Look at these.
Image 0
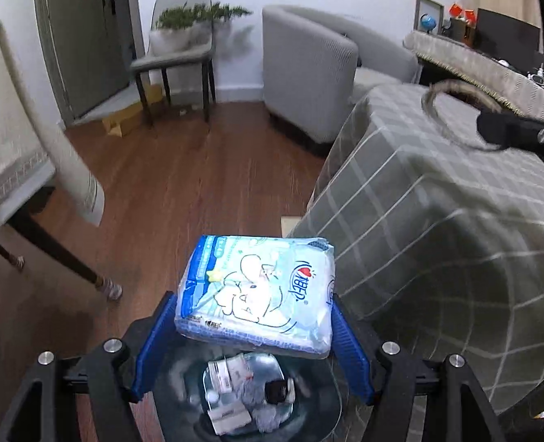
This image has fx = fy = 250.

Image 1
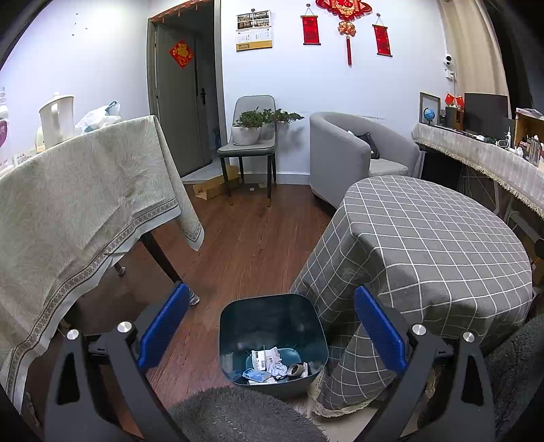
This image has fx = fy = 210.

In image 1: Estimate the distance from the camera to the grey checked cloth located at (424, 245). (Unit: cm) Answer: 25.2 cm.
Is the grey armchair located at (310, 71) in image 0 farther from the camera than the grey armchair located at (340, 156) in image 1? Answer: No.
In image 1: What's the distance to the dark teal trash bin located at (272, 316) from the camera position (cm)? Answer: 54.3 cm.
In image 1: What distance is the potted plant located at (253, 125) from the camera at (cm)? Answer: 131.3 cm.
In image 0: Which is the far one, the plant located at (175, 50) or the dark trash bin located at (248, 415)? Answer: The plant.
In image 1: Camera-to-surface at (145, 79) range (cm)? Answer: 148.8 cm.
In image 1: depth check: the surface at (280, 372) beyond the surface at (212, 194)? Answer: No.
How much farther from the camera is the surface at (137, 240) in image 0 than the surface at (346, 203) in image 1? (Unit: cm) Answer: 36.1 cm.
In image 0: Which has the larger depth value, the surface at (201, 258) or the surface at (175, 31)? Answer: The surface at (175, 31).
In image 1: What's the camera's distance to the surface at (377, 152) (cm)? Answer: 135.8 cm.
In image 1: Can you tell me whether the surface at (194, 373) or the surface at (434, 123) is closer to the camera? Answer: The surface at (194, 373).
